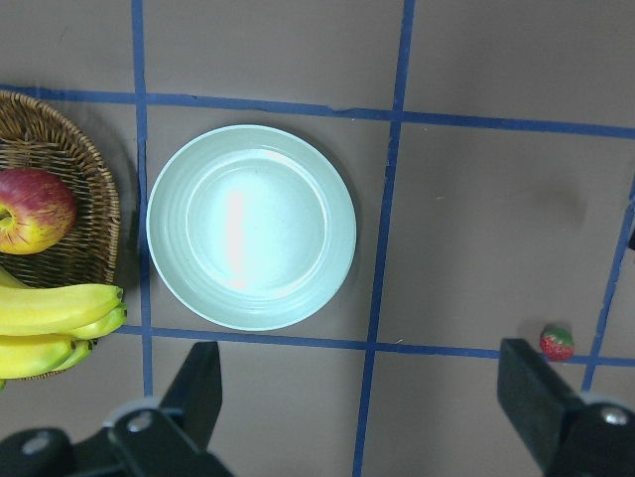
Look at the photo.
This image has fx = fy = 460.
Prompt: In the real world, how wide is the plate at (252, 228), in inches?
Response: 7.7

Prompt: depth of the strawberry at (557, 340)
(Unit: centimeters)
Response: 46.6

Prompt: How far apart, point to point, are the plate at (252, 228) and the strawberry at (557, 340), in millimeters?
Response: 324

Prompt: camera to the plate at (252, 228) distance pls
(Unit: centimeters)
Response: 45.3

